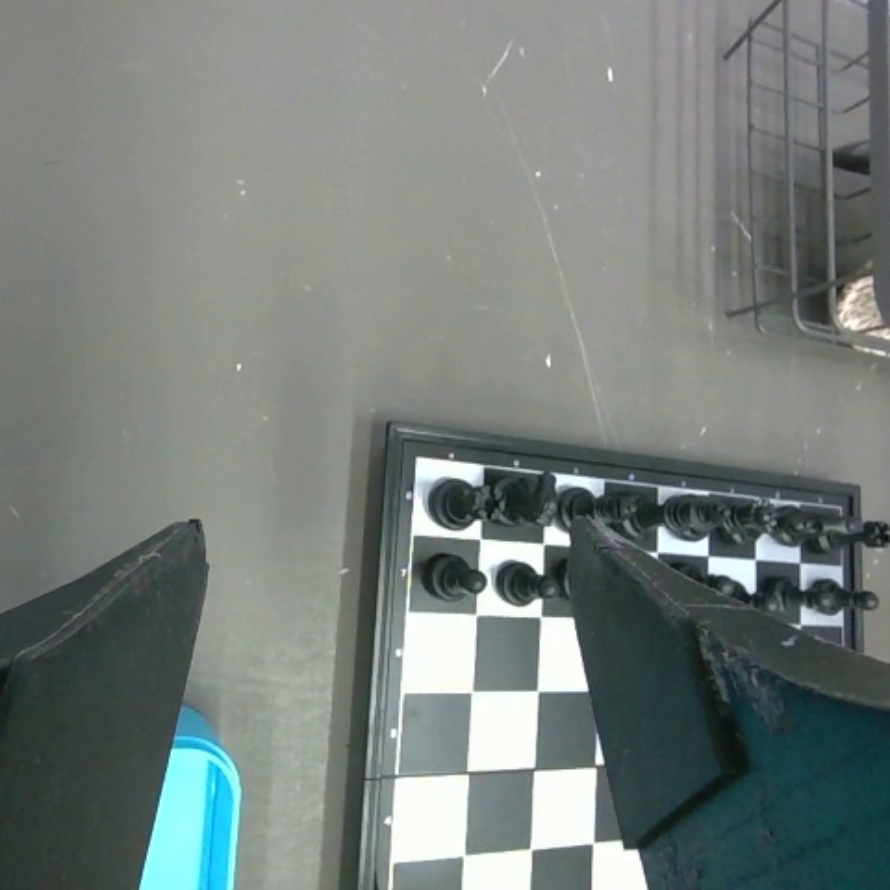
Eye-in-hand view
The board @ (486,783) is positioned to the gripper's right.
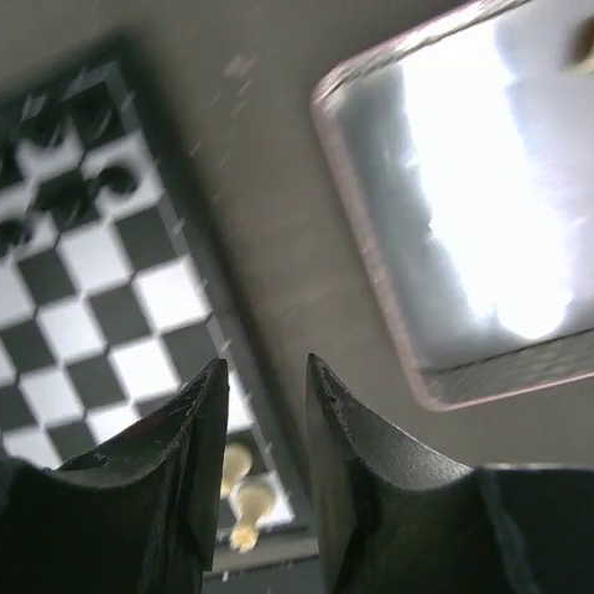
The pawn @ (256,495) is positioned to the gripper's left.
